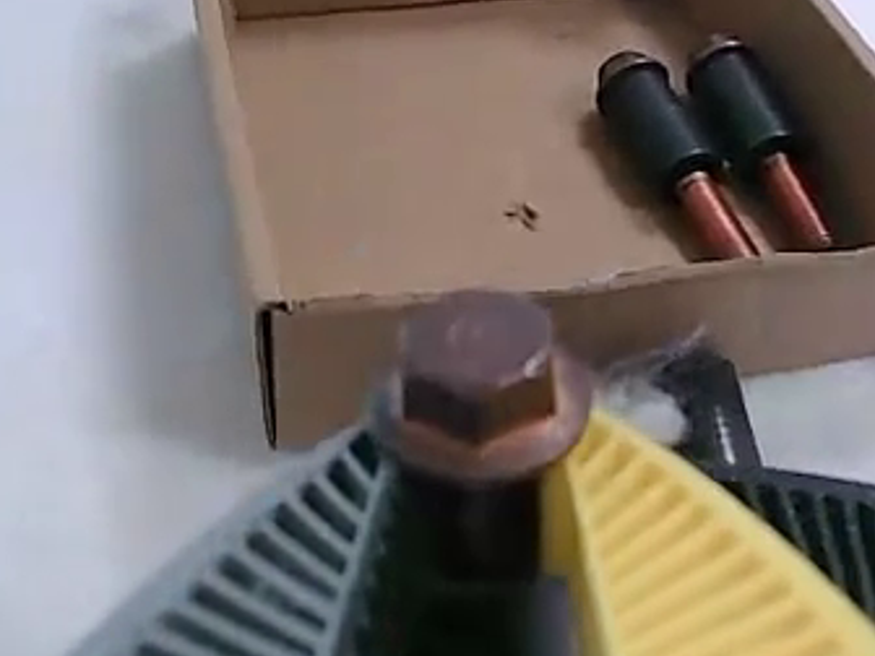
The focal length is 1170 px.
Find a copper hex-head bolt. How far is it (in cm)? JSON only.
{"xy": [483, 404], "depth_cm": 11.2}
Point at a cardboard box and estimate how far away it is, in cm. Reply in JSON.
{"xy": [407, 40], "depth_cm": 38.0}
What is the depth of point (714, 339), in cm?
27.4
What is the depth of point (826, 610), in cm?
9.3
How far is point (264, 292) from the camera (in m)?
0.243
